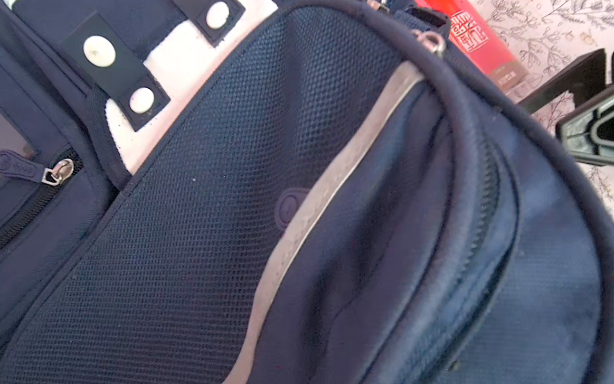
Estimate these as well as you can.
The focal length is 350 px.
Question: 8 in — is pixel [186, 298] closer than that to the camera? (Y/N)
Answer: Y.

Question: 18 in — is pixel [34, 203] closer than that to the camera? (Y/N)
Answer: Y.

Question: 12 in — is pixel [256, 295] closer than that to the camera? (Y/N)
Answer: Y.

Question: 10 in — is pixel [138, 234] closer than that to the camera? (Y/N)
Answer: Y.

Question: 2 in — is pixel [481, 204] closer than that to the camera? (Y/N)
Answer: N.

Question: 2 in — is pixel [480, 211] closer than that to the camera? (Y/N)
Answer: N.

